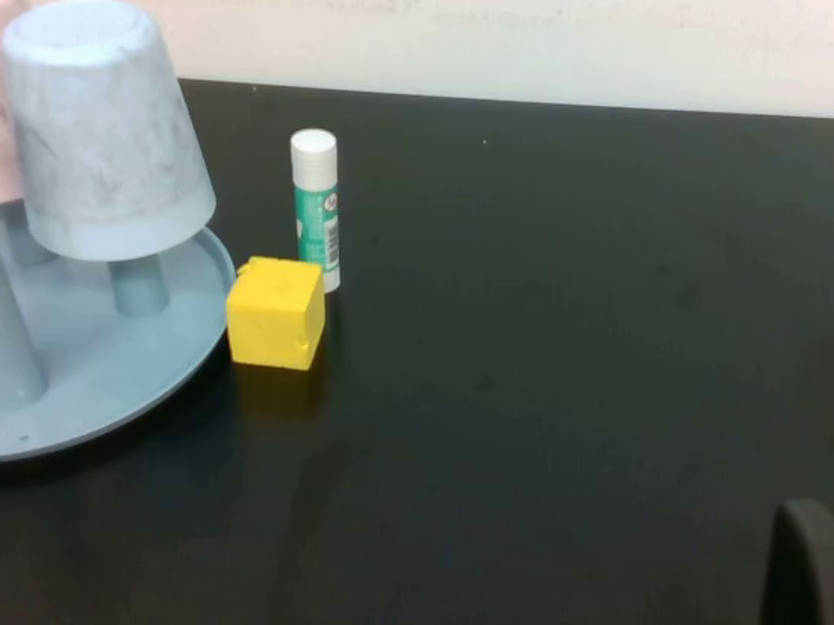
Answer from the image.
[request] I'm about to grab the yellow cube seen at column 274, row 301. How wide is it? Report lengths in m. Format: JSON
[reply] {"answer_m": 0.039}
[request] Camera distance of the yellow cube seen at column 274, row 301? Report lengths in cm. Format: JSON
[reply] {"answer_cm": 33.9}
